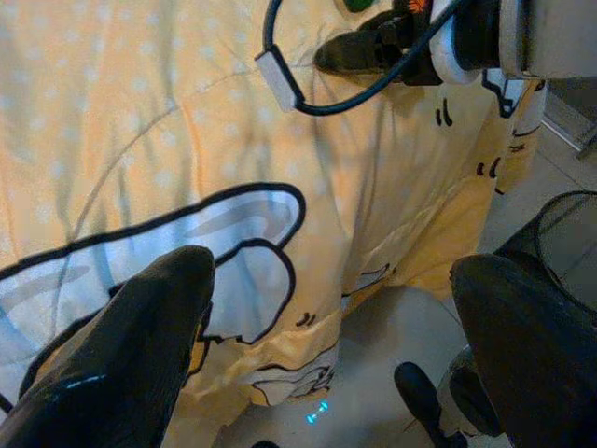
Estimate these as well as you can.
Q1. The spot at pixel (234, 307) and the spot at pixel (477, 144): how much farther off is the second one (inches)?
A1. 5.2

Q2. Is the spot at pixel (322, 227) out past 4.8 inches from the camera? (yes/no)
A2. Yes

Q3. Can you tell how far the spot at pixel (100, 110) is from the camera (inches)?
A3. 9.1

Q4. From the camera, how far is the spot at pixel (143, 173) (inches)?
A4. 8.8

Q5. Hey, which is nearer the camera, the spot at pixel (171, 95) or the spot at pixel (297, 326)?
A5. spot at pixel (171, 95)

